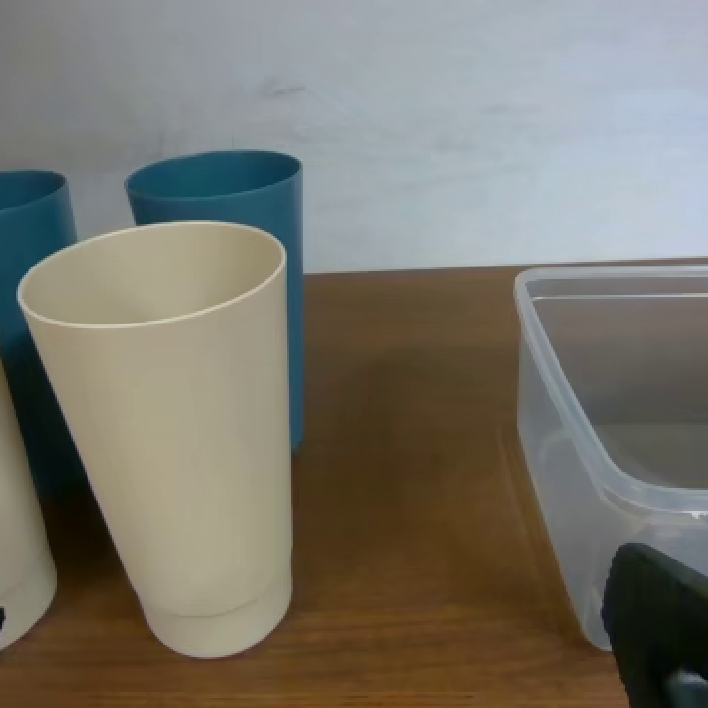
Relative to the blue cup at (0, 213), which way is the container at (651, 341) in the photo: right or left? right
Does moving the gripper forward 32 cm result in the fingertips passing the blue cup at (0, 213)? Answer yes or no. Yes.
The blue cup at (0, 213) is the goal: which vertical direction on screen gets the container at (651, 341) there? up
